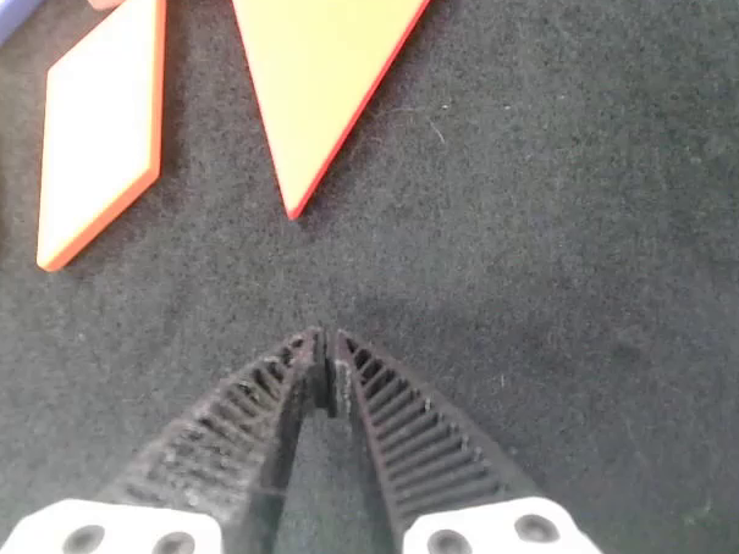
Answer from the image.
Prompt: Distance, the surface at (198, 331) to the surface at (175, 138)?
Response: 4.7cm.

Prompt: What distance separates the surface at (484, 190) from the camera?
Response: 13.7cm.

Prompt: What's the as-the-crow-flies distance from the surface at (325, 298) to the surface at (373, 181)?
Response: 3.1cm.

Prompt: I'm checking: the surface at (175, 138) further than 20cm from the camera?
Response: No.

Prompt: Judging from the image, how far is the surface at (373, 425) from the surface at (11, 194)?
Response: 10.4cm.

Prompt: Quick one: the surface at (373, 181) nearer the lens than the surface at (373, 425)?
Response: No.

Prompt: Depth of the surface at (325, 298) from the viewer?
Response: 13.3cm.

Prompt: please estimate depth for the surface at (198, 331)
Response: 13.2cm.

